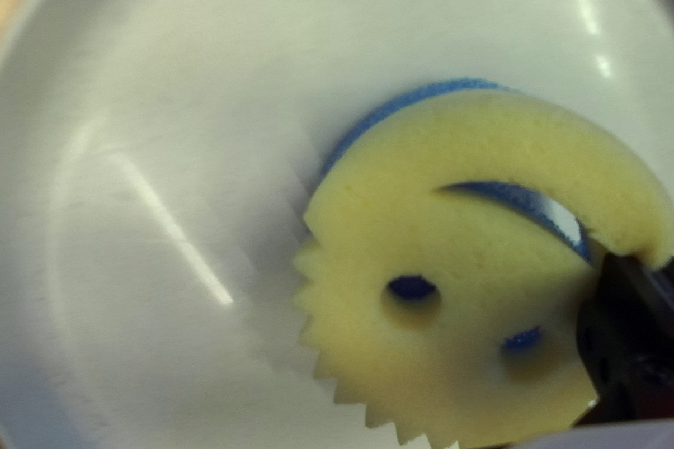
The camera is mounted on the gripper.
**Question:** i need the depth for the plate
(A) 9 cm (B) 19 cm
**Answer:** (B) 19 cm

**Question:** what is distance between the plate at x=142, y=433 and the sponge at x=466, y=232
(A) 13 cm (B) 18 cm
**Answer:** (A) 13 cm

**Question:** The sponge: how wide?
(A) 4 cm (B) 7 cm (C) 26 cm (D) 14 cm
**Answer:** (B) 7 cm

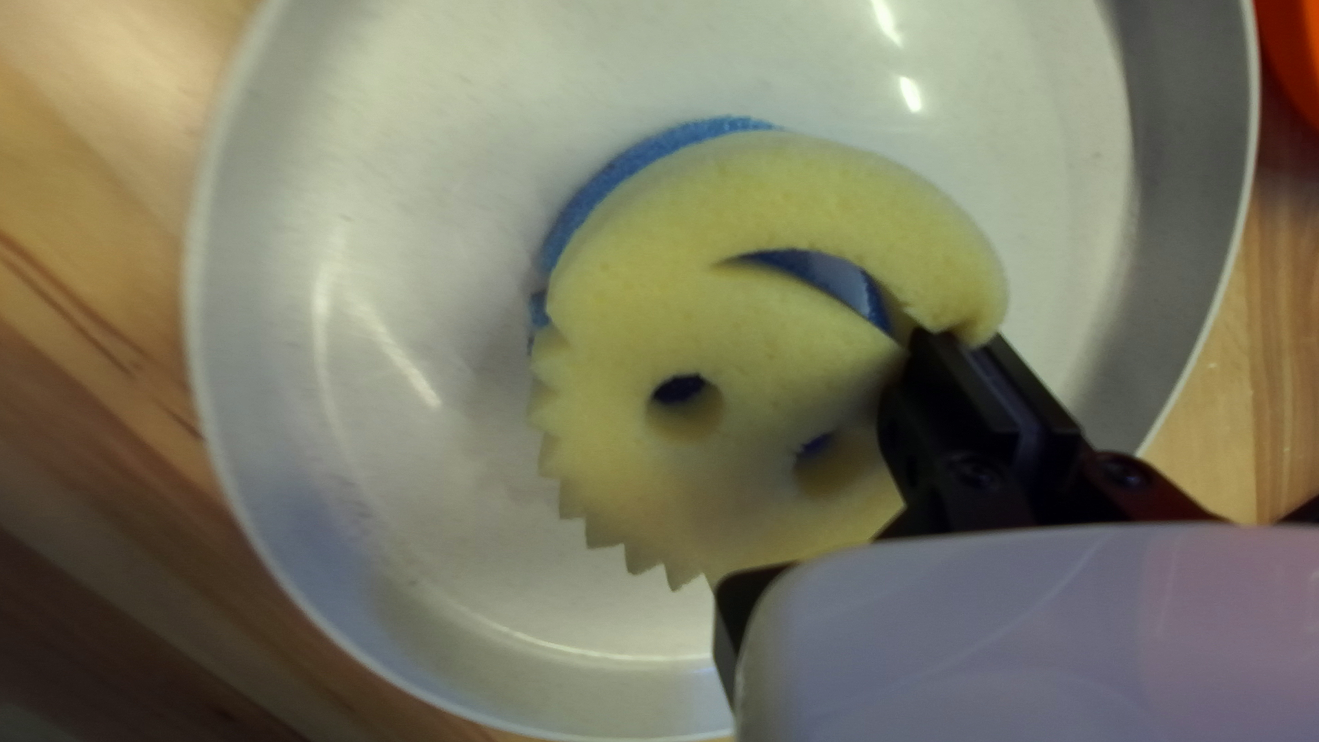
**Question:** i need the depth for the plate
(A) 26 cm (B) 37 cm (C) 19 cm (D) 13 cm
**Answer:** (C) 19 cm

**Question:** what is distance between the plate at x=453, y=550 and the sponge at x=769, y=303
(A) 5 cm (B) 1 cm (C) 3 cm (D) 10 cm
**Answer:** (D) 10 cm

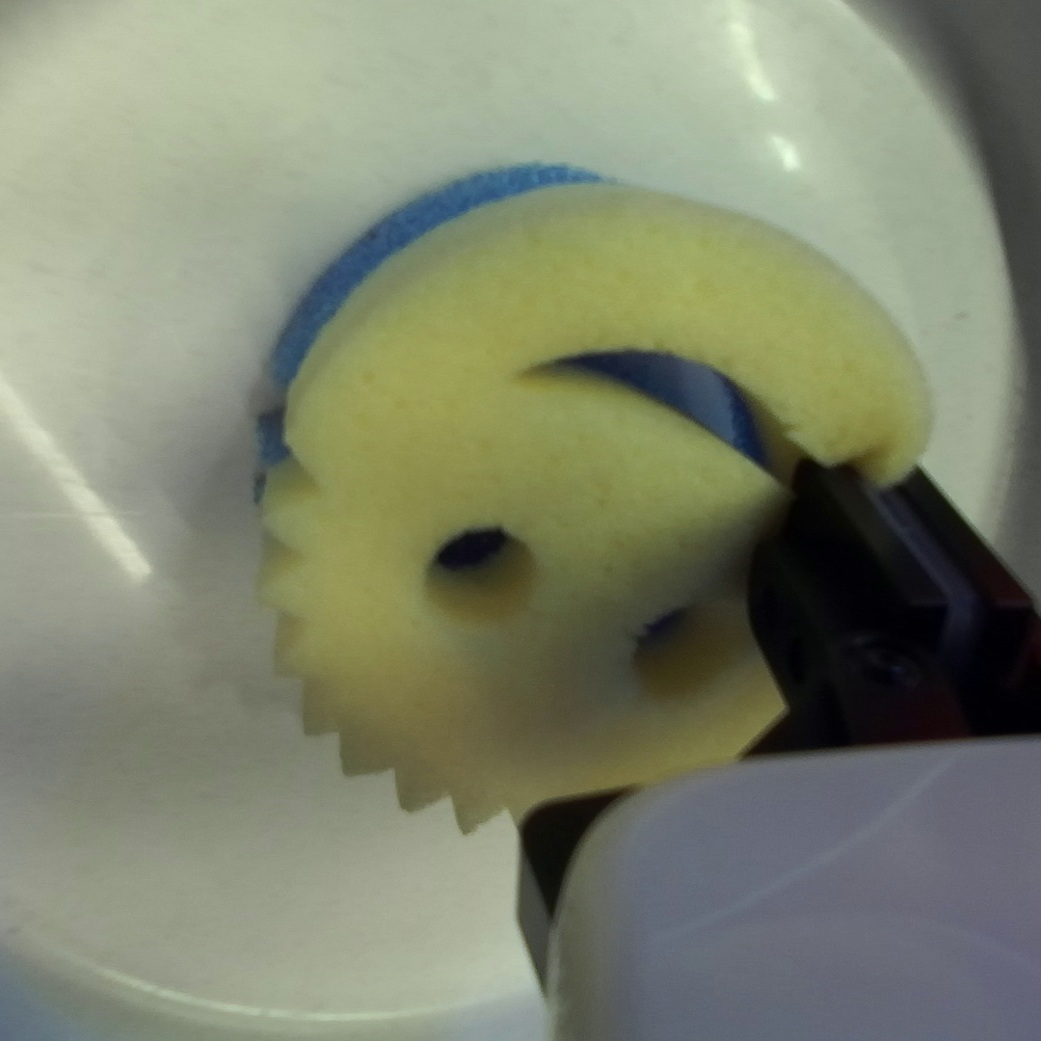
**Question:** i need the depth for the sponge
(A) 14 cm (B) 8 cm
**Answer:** (A) 14 cm

